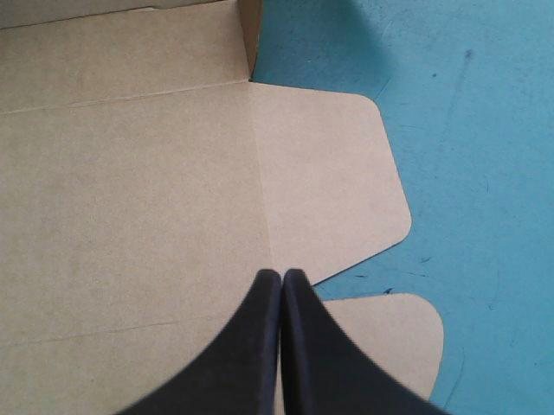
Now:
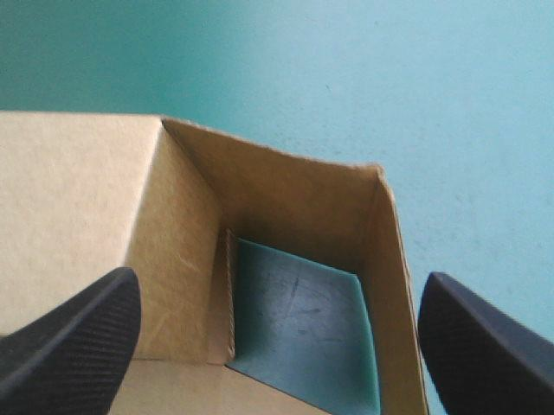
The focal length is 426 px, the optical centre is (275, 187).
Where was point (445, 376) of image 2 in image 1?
on the gripper
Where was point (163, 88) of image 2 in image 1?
out of view
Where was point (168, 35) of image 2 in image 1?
out of view
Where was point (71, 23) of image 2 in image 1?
out of view
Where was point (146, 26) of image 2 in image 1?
out of view
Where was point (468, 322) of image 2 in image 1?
on the gripper
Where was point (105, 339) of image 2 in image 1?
on the gripper
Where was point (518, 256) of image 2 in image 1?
out of view
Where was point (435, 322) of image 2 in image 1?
on the gripper
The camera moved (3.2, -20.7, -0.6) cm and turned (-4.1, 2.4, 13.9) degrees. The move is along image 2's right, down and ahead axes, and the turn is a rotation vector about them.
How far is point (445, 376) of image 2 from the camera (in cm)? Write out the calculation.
In image 1: it moves with the camera, so can't triangulate
Depth by eye ≈ 10.6 cm
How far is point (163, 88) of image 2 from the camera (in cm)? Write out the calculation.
In image 1: out of view, so can't triangulate
Depth by eye ≈ 42.9 cm
